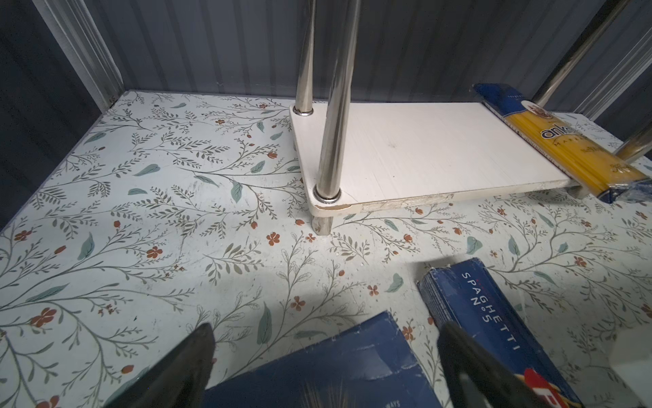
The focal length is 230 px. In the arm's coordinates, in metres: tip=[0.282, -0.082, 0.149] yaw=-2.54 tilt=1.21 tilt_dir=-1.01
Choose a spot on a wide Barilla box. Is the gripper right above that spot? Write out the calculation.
Wide Barilla box: pixel (318, 371)
Where the gripper would land: (314, 369)
Gap right in the picture ≈ 0.002 m
Gap up in the picture ≈ -0.002 m
Picture right, in the arm's axes = (cos(yaw), sin(yaw)) = (cos(-2.54), sin(-2.54)) = (-0.824, -0.566)
Picture up, in the arm's axes = (-sin(yaw), cos(yaw)) = (0.566, -0.824)
Move = gap right · picture right + gap up · picture up = 0.002 · (-0.824, -0.566) + (-0.002) · (0.566, -0.824) = (-0.003, 0.001) m
Goal = tip + move = (0.282, -0.082) + (-0.003, 0.001) = (0.279, -0.081) m
Length of the move = √((-0.003)² + 0.001²) = 0.003 m
Lined up (within 0.02 m)? 0.003 < 0.02, so yes
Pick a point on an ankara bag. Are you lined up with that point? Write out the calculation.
Ankara bag: pixel (564, 141)
Where the gripper would land: (314, 369)
Gap right in the picture ≈ 0.353 m
Gap up in the picture ≈ 0.253 m
Picture right, in the arm's axes = (cos(yaw), sin(yaw)) = (cos(-2.54), sin(-2.54)) = (-0.824, -0.566)
Picture up, in the arm's axes = (-sin(yaw), cos(yaw)) = (0.566, -0.824)
Move = gap right · picture right + gap up · picture up = 0.353 · (-0.824, -0.566) + 0.253 · (0.566, -0.824) = (-0.148, -0.408) m
Goal = tip + move = (0.282, -0.082) + (-0.148, -0.408) = (0.134, -0.490) m
Length of the move = √((-0.148)² + (-0.408)²) = 0.434 m
Lined up (within 0.02 m)? 0.434 ≥ 0.02, so no
